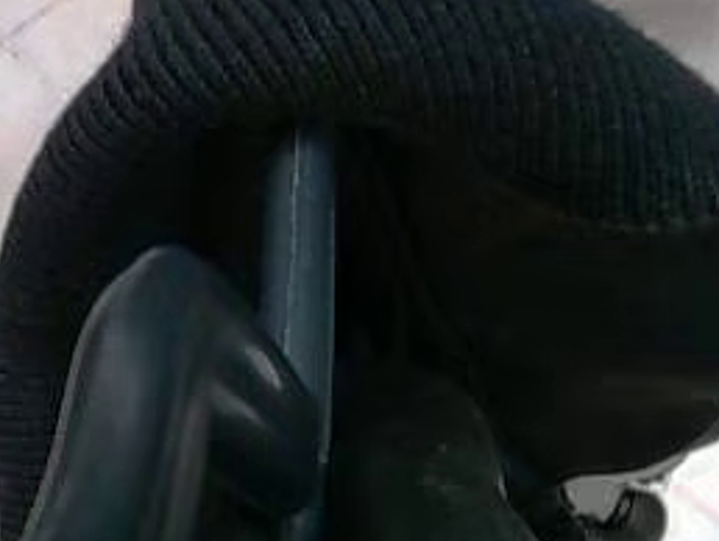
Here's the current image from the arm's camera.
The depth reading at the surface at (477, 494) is 0.072 meters.
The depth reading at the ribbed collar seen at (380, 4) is 0.084 meters.
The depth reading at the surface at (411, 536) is 0.069 meters.
